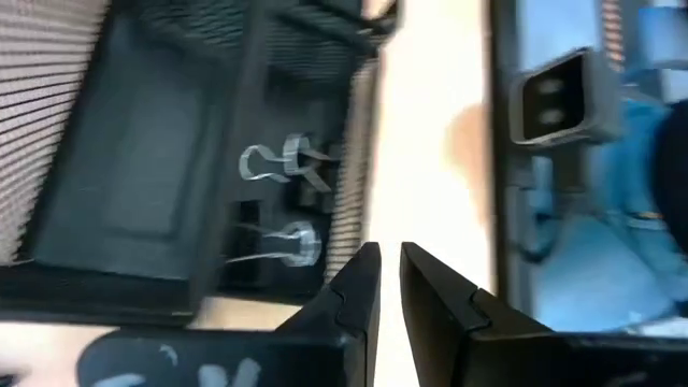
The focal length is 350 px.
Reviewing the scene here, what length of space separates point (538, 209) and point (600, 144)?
4.8cm

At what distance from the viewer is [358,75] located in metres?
0.18

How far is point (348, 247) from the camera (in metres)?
0.16

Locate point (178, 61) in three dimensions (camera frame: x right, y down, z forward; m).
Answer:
(-0.071, -0.057, 0.146)

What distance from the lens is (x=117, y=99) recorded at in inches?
5.26

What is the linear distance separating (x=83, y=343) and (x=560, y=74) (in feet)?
0.80

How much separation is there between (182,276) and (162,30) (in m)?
0.10

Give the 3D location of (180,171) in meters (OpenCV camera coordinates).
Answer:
(-0.067, -0.010, 0.138)

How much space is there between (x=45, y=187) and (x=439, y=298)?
136 mm

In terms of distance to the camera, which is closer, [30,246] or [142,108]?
[30,246]

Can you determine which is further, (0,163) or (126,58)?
(126,58)

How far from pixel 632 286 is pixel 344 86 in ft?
2.28

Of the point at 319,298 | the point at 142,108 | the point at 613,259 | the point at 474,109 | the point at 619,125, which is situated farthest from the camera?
the point at 613,259

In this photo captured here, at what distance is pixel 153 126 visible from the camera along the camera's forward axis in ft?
0.45

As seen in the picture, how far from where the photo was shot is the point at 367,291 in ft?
0.23

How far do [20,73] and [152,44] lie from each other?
4.5 centimetres

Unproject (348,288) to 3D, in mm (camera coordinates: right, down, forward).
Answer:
(0, 19, 73)

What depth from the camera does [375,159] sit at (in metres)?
0.18

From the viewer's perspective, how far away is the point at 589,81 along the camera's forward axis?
0.17m

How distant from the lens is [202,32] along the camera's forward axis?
0.14 metres

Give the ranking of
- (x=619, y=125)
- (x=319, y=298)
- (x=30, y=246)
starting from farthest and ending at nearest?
1. (x=619, y=125)
2. (x=30, y=246)
3. (x=319, y=298)

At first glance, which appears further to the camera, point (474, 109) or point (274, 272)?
point (474, 109)

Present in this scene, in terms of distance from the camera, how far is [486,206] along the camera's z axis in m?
0.21
